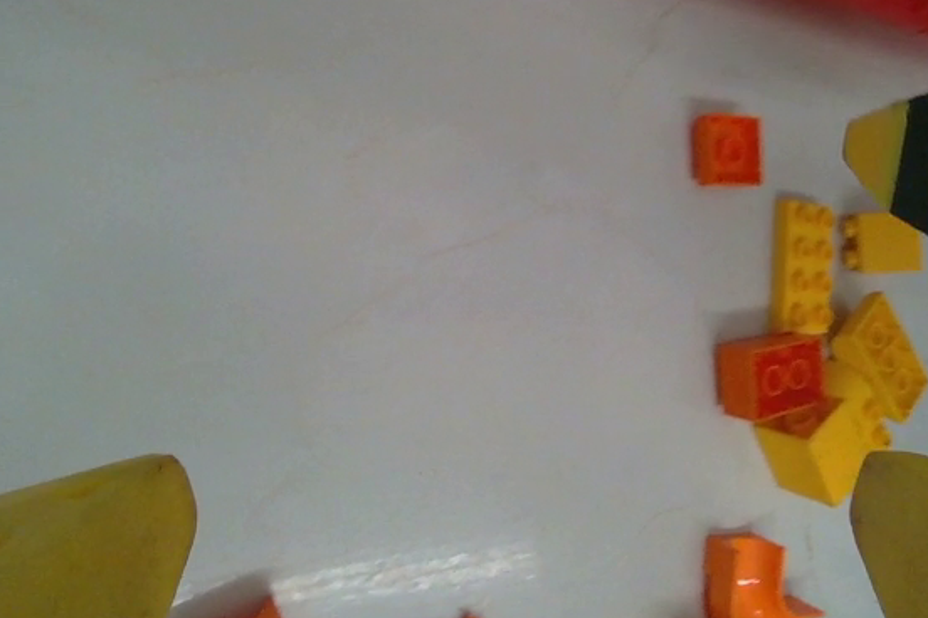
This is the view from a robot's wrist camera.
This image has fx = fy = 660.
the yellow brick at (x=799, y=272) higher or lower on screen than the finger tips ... higher
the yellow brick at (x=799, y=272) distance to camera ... 31.5 cm
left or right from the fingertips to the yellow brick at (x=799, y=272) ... right
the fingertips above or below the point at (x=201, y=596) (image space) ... above
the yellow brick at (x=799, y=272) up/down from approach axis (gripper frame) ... down by 7.7 cm
